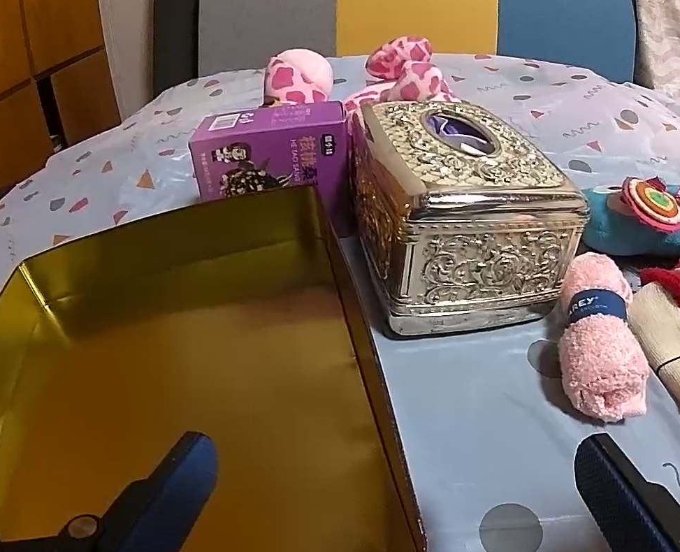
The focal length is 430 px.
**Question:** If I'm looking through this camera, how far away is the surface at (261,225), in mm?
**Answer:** Approx. 336 mm

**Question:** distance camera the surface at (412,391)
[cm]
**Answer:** Approx. 23.4 cm

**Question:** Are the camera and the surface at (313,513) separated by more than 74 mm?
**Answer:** Yes

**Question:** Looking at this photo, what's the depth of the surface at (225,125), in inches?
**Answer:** Approx. 12.3 in

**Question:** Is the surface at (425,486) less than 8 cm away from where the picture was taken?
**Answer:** No

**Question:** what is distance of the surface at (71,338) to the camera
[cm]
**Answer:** Approx. 29.6 cm

